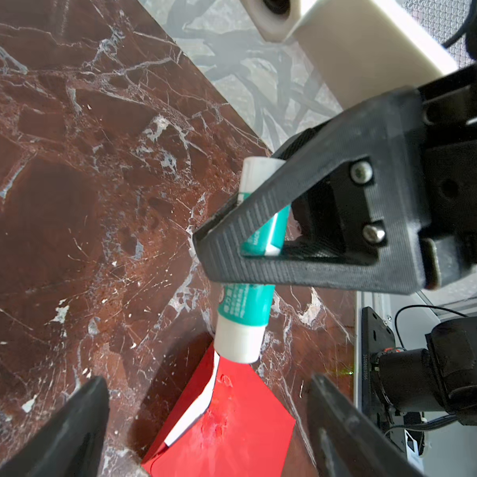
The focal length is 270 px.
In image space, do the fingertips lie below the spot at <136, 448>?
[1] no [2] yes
[1]
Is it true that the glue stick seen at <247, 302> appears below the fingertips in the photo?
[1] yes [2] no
[2]
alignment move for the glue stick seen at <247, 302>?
right by 16 mm, then up by 16 mm
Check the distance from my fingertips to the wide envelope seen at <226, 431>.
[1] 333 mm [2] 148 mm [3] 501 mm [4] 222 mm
[2]
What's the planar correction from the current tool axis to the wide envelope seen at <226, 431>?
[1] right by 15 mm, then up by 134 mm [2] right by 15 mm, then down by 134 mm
[2]
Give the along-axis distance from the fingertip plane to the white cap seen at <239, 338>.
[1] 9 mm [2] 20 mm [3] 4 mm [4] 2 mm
[2]
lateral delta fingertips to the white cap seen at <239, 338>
right by 13 mm
